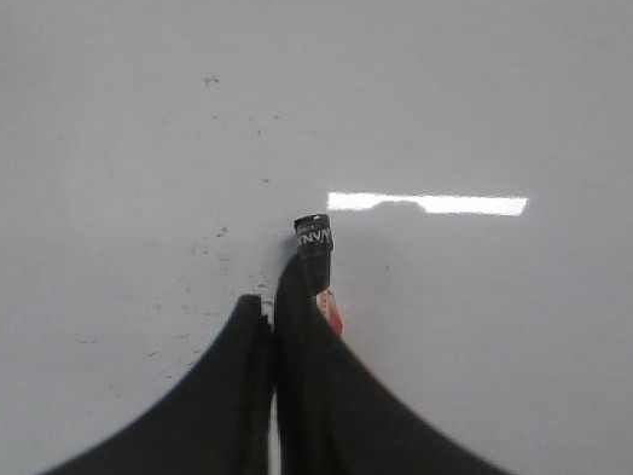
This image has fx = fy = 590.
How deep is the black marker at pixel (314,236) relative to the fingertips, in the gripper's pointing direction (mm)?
212 millimeters

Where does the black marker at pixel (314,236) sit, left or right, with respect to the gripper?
right

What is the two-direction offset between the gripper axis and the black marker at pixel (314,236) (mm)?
right 24 millimeters; down 64 millimeters

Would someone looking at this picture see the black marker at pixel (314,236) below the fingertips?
no

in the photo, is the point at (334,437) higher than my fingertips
no

